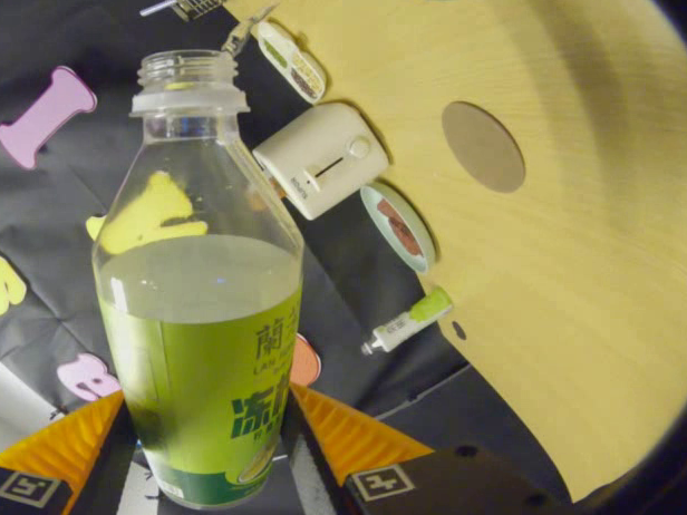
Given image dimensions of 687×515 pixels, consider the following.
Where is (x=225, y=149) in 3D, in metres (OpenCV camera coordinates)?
(-0.027, -0.030, 0.080)

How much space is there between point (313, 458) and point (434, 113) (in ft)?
1.368

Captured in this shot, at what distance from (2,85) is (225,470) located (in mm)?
992

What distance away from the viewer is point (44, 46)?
45.7 centimetres

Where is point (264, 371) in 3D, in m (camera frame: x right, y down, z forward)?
(-0.019, 0.035, 0.090)

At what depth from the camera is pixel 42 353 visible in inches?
27.71

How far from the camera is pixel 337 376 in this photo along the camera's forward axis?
102.7 cm

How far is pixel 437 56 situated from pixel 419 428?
1053mm

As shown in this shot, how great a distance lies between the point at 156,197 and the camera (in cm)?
7.2

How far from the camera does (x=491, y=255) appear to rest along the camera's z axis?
528 millimetres

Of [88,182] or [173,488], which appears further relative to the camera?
[88,182]

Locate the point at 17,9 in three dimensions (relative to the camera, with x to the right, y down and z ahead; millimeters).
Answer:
(-676, -698, 361)

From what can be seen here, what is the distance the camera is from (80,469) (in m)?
0.059

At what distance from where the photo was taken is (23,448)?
0.056 metres

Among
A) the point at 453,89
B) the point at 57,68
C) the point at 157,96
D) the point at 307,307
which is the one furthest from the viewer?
the point at 307,307

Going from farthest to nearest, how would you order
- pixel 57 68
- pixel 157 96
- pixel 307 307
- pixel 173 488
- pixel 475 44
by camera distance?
pixel 307 307 > pixel 57 68 > pixel 475 44 > pixel 173 488 > pixel 157 96

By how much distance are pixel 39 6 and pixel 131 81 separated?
37.2 cm

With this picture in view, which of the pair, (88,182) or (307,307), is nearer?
(88,182)

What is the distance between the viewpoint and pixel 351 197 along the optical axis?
0.807 m

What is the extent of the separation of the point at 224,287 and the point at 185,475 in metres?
0.090

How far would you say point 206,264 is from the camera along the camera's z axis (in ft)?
0.242

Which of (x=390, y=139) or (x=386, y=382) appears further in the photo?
(x=386, y=382)

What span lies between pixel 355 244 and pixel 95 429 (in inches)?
31.12
